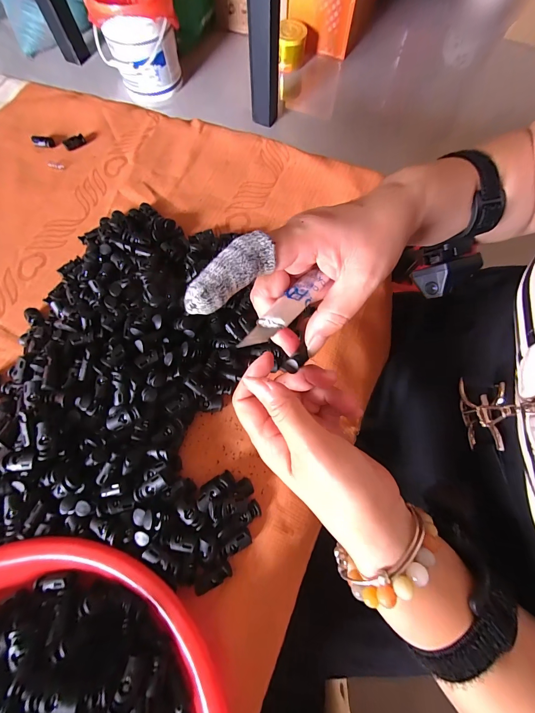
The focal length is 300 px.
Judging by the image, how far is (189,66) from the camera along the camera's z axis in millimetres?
1253

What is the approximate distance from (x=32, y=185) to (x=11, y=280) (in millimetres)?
132

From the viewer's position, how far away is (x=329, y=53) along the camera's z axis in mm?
1272

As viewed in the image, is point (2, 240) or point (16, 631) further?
point (2, 240)

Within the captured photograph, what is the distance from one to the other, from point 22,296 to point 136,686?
33.7cm

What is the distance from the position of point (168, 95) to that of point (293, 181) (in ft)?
4.05

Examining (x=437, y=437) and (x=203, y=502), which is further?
(x=437, y=437)

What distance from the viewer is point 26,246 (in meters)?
0.33

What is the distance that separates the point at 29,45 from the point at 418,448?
196.5 cm

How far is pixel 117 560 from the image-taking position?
207 mm

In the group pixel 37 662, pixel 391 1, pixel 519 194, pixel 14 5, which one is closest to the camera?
pixel 37 662

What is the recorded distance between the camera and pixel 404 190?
191 mm

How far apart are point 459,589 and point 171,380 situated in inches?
9.24

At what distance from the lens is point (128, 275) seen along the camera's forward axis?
289 mm

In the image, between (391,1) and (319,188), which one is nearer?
(319,188)

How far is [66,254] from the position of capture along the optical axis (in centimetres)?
32.0

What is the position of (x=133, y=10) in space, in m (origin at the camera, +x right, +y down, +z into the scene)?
(-0.415, -1.076, 0.917)

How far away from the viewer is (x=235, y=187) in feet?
1.16

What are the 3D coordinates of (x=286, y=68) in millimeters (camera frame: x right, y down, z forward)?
(77, -1201, 1232)

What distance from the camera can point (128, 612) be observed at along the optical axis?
194 mm

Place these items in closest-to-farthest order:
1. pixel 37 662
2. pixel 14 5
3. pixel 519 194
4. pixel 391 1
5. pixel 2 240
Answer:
pixel 37 662 < pixel 519 194 < pixel 2 240 < pixel 14 5 < pixel 391 1

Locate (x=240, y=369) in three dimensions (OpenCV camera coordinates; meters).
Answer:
(-0.025, 0.011, 0.266)

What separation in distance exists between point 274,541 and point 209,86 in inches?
65.96
